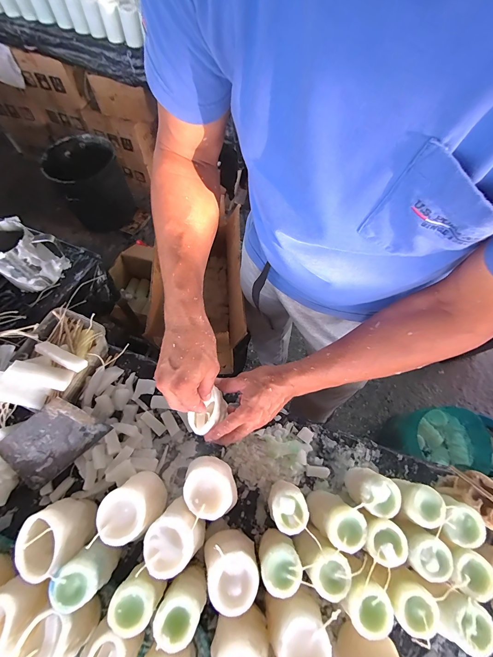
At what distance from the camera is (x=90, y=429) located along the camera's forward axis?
45.1 cm

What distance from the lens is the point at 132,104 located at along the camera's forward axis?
51.06 inches

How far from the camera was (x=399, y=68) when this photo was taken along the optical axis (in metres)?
0.156

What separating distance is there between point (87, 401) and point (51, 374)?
8.1 centimetres

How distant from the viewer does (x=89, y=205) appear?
1240mm

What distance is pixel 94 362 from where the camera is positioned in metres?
0.513

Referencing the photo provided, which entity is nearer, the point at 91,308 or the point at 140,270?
the point at 91,308

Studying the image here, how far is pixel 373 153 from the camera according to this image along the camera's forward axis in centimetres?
19.3

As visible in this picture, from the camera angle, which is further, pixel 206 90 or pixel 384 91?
pixel 206 90

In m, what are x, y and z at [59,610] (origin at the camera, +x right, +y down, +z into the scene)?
(-0.215, 0.325, 0.322)

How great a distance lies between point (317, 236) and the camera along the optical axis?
0.269 m

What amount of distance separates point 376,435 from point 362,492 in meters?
0.879

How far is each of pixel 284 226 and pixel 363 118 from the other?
0.115 meters

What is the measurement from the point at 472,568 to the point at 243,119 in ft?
1.869

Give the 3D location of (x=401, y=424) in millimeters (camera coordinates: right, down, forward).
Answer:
(572, 354, 1037)

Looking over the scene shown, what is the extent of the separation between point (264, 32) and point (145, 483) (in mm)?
497

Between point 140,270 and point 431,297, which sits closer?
point 431,297

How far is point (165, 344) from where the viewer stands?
35.6 centimetres

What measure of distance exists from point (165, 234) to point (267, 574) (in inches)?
17.67

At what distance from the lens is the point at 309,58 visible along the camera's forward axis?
0.581ft

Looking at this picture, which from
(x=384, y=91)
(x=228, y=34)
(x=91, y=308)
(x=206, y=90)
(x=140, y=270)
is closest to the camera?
(x=384, y=91)

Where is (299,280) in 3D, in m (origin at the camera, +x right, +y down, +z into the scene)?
(0.067, -0.061, 0.354)

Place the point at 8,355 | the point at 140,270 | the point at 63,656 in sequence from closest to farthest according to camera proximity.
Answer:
1. the point at 63,656
2. the point at 8,355
3. the point at 140,270
